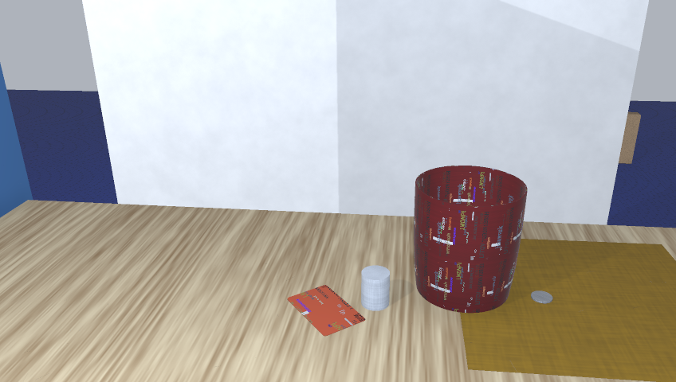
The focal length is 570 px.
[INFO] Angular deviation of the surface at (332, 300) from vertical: 90°
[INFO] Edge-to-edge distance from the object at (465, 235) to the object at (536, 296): 2.4 cm
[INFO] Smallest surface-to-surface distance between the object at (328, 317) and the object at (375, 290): 1.2 cm
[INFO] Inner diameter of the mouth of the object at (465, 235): 11.9 cm
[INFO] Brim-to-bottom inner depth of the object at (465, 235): 13.0 cm
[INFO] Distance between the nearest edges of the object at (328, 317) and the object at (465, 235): 8.0 cm
